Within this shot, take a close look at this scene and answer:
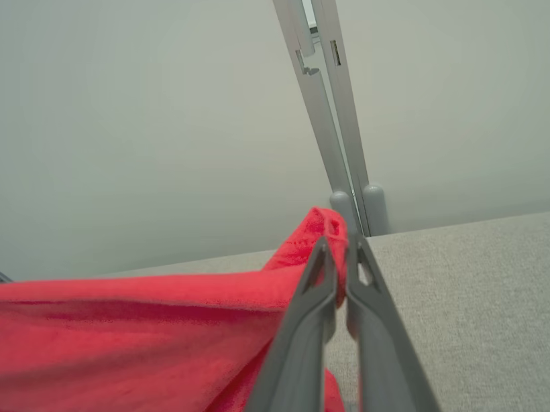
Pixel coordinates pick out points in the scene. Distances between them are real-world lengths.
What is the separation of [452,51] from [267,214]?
443 mm

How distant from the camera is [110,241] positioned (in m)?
0.83

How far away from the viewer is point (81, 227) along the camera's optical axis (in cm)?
81.6

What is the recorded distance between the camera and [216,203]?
2.316ft

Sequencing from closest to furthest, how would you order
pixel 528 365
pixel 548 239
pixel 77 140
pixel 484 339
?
pixel 528 365
pixel 484 339
pixel 548 239
pixel 77 140

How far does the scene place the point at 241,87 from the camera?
0.54 metres

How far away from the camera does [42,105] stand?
619mm

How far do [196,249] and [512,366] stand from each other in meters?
0.69

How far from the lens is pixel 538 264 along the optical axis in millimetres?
267

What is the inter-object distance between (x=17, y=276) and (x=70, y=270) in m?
0.17

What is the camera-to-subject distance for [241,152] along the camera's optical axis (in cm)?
61.7

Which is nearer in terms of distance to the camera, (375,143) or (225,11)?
(225,11)

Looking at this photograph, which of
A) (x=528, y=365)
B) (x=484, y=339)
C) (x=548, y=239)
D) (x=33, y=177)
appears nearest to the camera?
(x=528, y=365)

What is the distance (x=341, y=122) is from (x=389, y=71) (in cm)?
11.0

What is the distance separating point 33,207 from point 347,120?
701 millimetres

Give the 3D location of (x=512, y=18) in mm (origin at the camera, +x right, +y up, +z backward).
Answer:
(315, 254, -399)

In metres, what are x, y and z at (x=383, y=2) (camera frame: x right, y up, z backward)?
(0.142, 0.271, -0.426)

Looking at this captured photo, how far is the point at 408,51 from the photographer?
0.46 m

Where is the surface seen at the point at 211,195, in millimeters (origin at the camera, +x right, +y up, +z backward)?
(-124, 19, -696)

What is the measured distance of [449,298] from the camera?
0.27 meters

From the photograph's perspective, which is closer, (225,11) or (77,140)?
(225,11)

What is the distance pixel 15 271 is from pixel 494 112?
121.5 centimetres

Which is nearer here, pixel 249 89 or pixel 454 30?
pixel 454 30
